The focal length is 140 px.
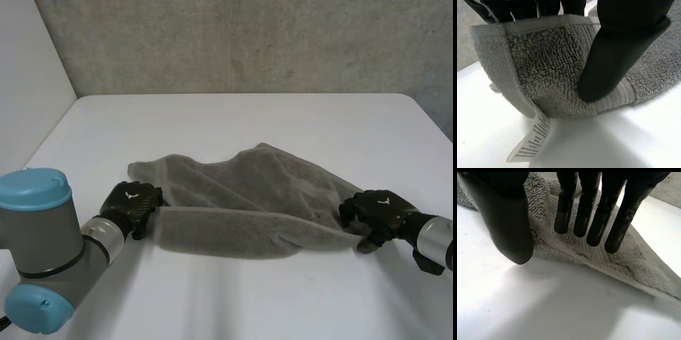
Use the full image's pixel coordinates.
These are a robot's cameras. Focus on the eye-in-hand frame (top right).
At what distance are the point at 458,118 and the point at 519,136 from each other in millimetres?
158

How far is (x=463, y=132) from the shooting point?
8.11 inches

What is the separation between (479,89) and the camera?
1.029 feet

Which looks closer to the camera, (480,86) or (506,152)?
(506,152)

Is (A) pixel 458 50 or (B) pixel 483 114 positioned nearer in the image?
(B) pixel 483 114

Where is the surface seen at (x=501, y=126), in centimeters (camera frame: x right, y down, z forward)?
(-9.5, 5.9, 19.1)

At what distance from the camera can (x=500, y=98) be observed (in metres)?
0.25

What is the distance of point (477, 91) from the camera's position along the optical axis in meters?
0.31

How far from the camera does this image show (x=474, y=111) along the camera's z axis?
0.802 ft

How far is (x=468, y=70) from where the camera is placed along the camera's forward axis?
50.3 centimetres

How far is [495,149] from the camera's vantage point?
16.4 cm

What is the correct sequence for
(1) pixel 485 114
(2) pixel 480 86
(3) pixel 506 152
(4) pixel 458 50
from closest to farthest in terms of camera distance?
(3) pixel 506 152, (1) pixel 485 114, (2) pixel 480 86, (4) pixel 458 50

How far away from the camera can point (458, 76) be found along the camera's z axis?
0.48 meters

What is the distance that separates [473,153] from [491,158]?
0.03 metres

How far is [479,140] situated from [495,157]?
47mm

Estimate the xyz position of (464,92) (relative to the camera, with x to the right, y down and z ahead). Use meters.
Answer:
(-0.255, 0.018, 0.330)

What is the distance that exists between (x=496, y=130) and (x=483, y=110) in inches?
2.81
